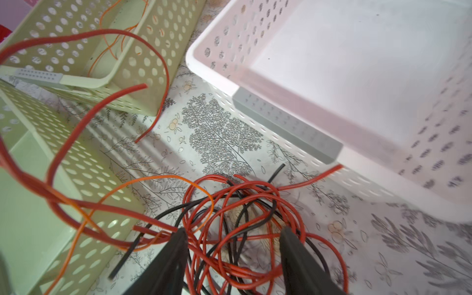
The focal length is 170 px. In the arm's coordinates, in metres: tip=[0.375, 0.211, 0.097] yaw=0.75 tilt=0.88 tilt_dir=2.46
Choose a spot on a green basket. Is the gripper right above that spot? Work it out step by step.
Green basket: at (36, 237)
Going straight down, the gripper lands at: (242, 230)
Error right in the picture ≈ -0.265 m
Error up in the picture ≈ -0.009 m
Picture right, in the arm's axes = (cos(yaw), sin(yaw)) = (cos(0.75), sin(0.75)) = (0.732, 0.682)
Picture up, in the arm's axes = (-sin(yaw), cos(yaw)) = (-0.682, 0.732)
Move = error right * picture right + error up * picture up = -0.265 * (0.732, 0.682) + (-0.009) * (-0.682, 0.732) = (-0.188, -0.187) m
Goal = tip + move = (0.375, 0.211) + (-0.188, -0.187) = (0.187, 0.024) m
Distance to move = sqrt((-0.188)^2 + (-0.187)^2) = 0.265 m
Lined up (within 0.02 m)? 0.265 >= 0.02, so no
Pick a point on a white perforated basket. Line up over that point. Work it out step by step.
White perforated basket: at (56, 17)
Going straight down, the gripper lands at: (242, 230)
Error right in the picture ≈ -0.277 m
Error up in the picture ≈ 0.281 m
Picture right, in the arm's axes = (cos(yaw), sin(yaw)) = (cos(0.75), sin(0.75)) = (0.732, 0.682)
Picture up, in the arm's axes = (-sin(yaw), cos(yaw)) = (-0.682, 0.732)
Move = error right * picture right + error up * picture up = -0.277 * (0.732, 0.682) + 0.281 * (-0.682, 0.732) = (-0.394, 0.017) m
Goal = tip + move = (0.375, 0.211) + (-0.394, 0.017) = (-0.019, 0.228) m
Distance to move = sqrt((-0.394)^2 + 0.017^2) = 0.394 m
Already lined up (within 0.02 m)? 0.394 >= 0.02, so no
